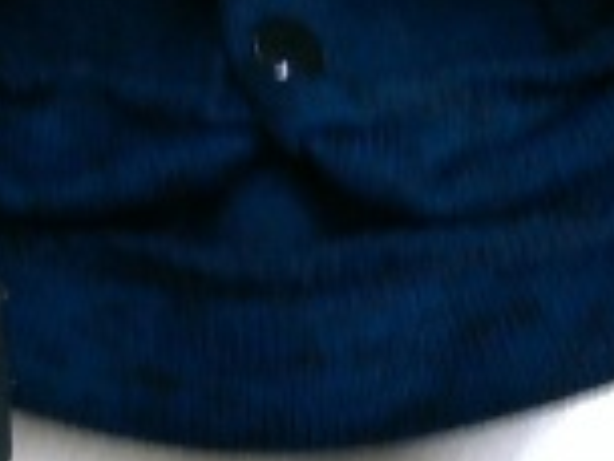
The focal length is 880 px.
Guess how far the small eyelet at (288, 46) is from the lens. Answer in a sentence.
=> Relative to the camera, the small eyelet at (288, 46) sits at a depth of 15.0cm.
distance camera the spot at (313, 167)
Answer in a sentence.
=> The distance from the camera to the spot at (313, 167) is 14.4cm.
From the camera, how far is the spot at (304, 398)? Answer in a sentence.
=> In camera coordinates, the spot at (304, 398) has a depth of 13.8cm.
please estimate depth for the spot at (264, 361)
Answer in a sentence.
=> From the viewpoint of this photo, the spot at (264, 361) is 13.8cm away.
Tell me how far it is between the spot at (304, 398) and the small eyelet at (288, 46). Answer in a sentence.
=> The vector from the spot at (304, 398) to the small eyelet at (288, 46) has a length of 5.9cm.
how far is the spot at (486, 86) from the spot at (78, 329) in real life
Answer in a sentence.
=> The Euclidean distance from the spot at (78, 329) to the spot at (486, 86) measures 7.9cm.
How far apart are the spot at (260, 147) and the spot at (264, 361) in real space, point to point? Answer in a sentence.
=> The distance separating the spot at (260, 147) and the spot at (264, 361) is roughly 3.5cm.
